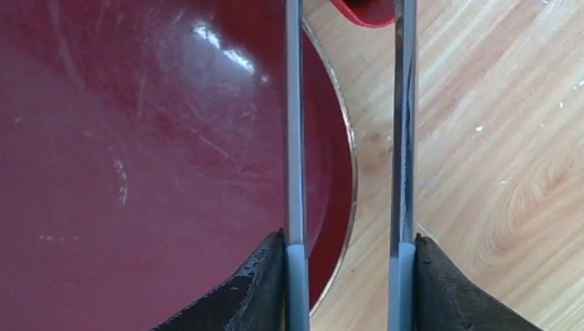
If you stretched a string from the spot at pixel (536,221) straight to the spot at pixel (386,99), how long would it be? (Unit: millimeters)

Best guess: 130 millimeters.

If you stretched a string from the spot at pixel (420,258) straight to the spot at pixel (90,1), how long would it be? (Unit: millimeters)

Best guess: 196 millimeters.

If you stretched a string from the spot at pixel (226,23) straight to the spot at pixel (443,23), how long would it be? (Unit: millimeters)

Best guess: 105 millimeters.

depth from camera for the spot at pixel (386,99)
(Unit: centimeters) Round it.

About 28 centimeters from the camera.

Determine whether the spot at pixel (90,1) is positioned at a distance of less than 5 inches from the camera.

No

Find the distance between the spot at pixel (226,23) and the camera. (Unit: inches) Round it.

Estimated at 10 inches.

